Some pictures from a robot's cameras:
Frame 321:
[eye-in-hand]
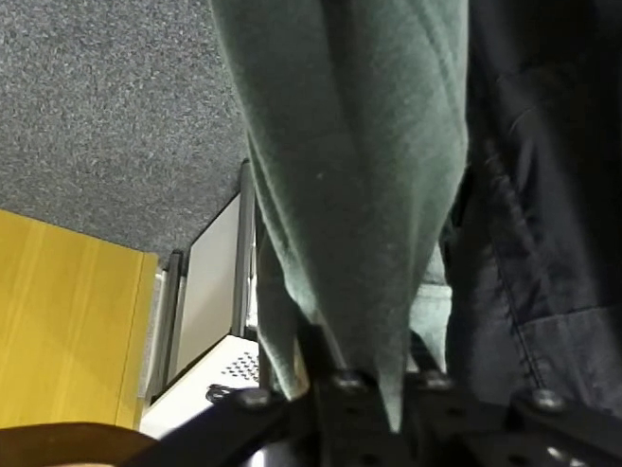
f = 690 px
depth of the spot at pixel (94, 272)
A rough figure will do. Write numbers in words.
Two hundred thirty-six centimetres
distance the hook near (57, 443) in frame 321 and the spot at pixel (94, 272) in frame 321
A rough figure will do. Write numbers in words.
Two hundred twenty-three centimetres
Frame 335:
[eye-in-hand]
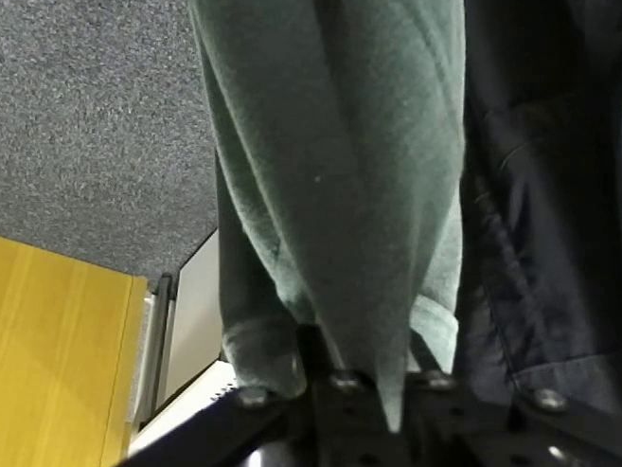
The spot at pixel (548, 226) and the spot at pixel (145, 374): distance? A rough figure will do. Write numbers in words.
Two hundred twelve centimetres
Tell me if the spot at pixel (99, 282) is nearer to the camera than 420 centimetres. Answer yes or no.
Yes
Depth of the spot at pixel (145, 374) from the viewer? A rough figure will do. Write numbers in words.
Two hundred twenty-six centimetres
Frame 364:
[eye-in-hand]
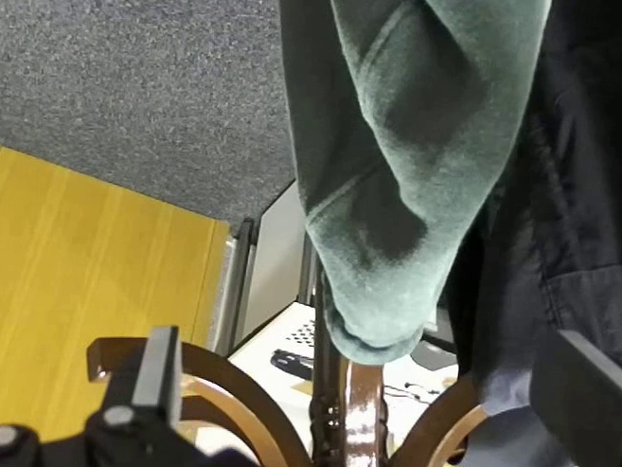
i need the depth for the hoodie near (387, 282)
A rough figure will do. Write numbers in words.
Twenty-three centimetres
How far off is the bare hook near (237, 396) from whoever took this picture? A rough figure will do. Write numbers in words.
Thirty-two centimetres
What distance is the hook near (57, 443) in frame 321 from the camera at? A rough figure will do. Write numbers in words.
Twenty-four centimetres
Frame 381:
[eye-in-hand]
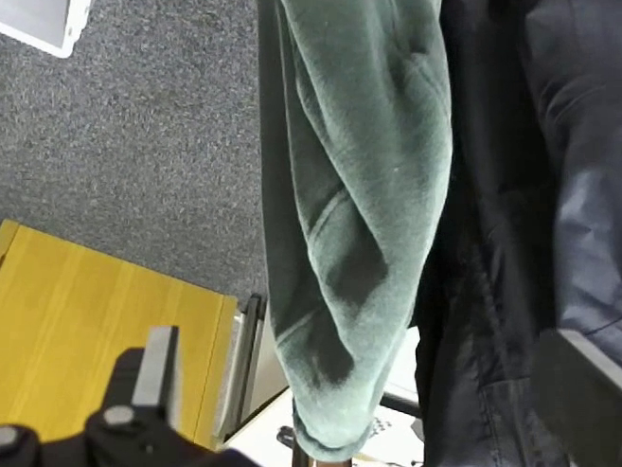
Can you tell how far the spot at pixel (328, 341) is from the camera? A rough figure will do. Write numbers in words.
Thirty centimetres
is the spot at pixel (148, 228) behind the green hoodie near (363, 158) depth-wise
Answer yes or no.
Yes
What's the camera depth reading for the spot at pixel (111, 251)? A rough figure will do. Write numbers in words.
Two hundred sixty-three centimetres
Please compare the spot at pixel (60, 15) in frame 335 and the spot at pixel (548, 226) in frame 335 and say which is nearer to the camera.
The spot at pixel (548, 226) in frame 335
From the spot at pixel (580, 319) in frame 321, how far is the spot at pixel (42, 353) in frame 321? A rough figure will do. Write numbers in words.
Two hundred nine centimetres
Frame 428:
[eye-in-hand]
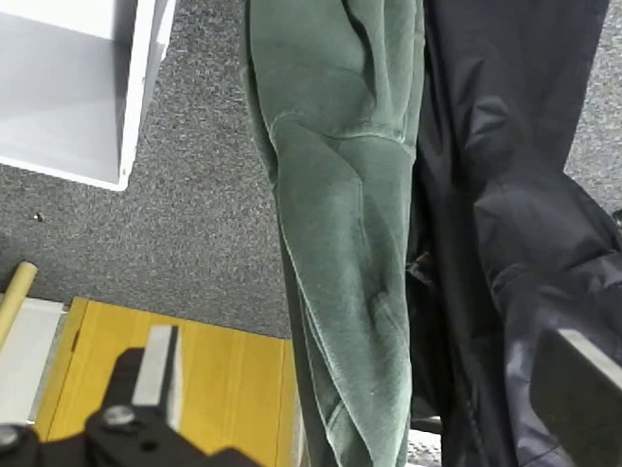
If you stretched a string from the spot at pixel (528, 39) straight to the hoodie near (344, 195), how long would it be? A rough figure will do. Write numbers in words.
Thirty-eight centimetres
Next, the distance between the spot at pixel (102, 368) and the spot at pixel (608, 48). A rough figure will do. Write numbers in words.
One hundred ninety-eight centimetres
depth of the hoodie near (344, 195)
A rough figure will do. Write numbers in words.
Fifty-two centimetres
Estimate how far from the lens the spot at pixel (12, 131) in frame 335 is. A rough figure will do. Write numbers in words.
Two hundred one centimetres
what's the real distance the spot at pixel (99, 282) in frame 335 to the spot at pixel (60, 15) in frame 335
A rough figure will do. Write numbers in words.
One hundred one centimetres
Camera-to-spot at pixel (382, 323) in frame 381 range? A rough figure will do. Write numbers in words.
Twenty-six centimetres
